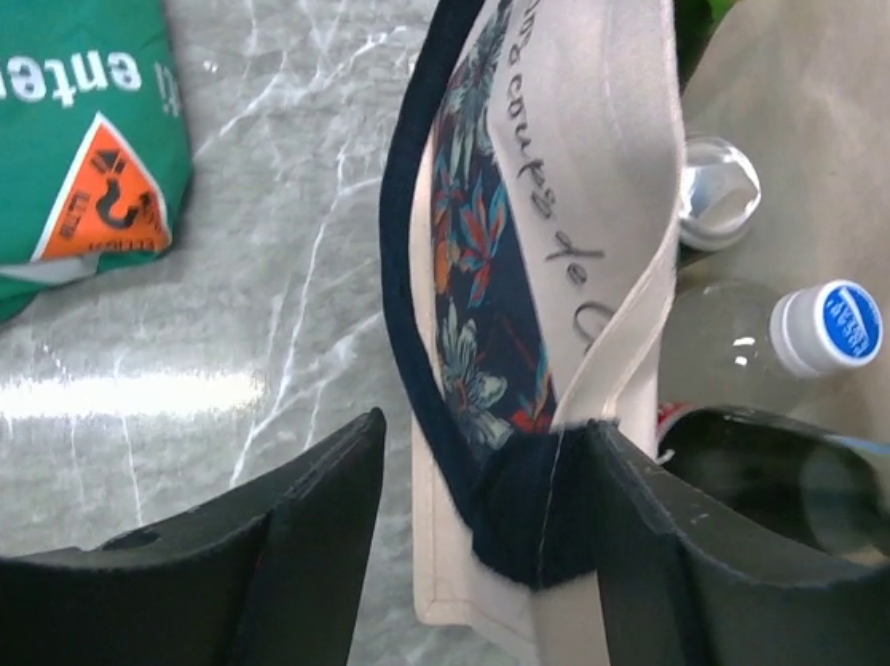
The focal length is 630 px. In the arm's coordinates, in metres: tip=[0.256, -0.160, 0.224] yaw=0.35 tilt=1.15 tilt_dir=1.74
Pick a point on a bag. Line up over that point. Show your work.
Bag: at (98, 160)
Where the gripper would land: (355, 471)
Offset right in the image ≈ -0.130 m
Offset up in the image ≈ 0.130 m
Image right, in the arm's axes = (cos(yaw), sin(yaw)) = (cos(0.35), sin(0.35)) = (0.939, 0.343)
Image up, in the arm's axes = (-sin(yaw), cos(yaw)) = (-0.343, 0.939)
Move = offset right × image right + offset up × image up = -0.130 × (0.939, 0.343) + 0.130 × (-0.343, 0.939) = (-0.167, 0.077) m
Target = tip + move = (0.256, -0.160) + (-0.167, 0.077) = (0.089, -0.083) m
Length of the move = √((-0.167)² + 0.077²) = 0.184 m
Lined up already (within 0.02 m)? 0.184 ≥ 0.02, so no
